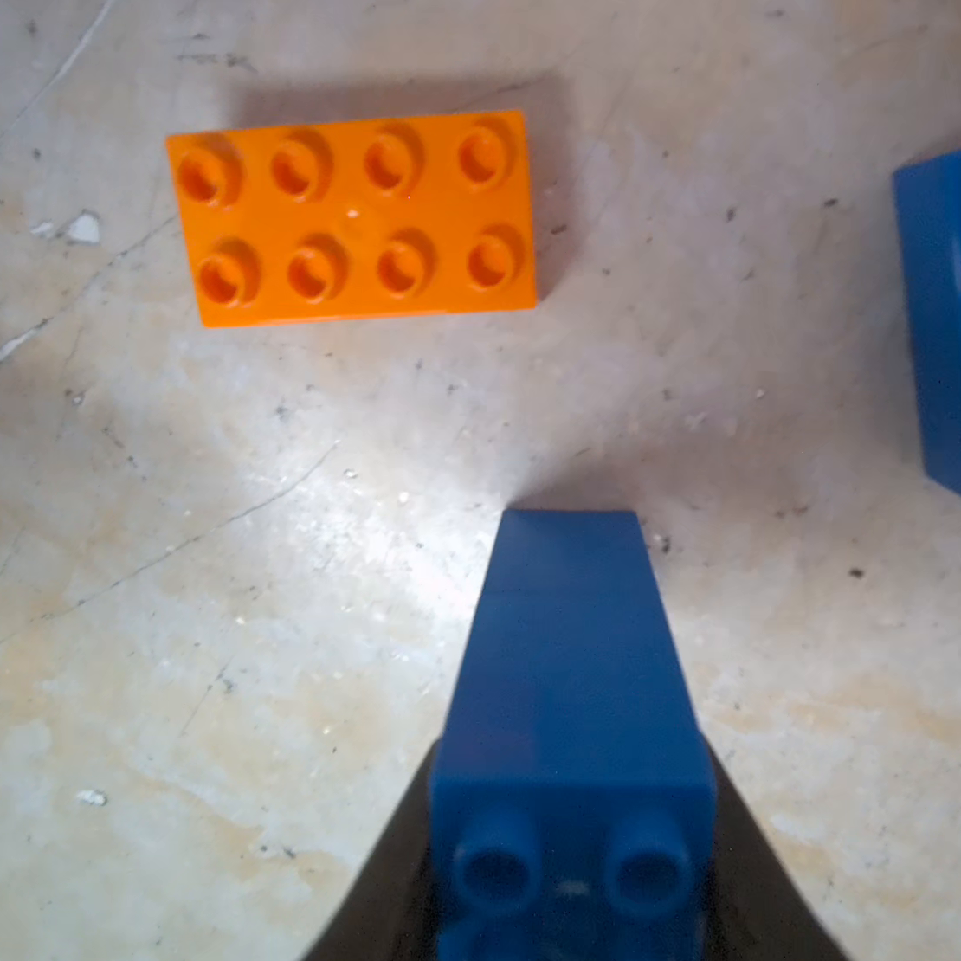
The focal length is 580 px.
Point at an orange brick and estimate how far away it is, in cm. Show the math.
Location: (351, 220)
Edge pixels: (183, 233), (530, 209)
Size in pixels = sqrt((530 - 183)^2 + (233 - 209)^2) = 348 px
Real size ≈ 6.5 cm
Depth = focal length * real size / size in pixels = 580 * 6.5 / 348 = 10.8 cm
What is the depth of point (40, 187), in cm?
12.5
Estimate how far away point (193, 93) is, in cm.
12.1
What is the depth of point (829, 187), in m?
0.12
